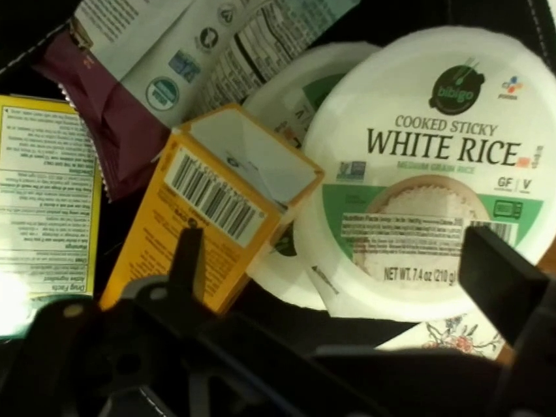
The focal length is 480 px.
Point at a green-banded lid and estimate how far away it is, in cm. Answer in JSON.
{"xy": [438, 142], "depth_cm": 21.4}
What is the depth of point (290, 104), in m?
0.22
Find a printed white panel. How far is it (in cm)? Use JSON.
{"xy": [41, 209], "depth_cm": 21.0}
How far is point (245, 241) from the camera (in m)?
0.17
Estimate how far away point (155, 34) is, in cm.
18.0
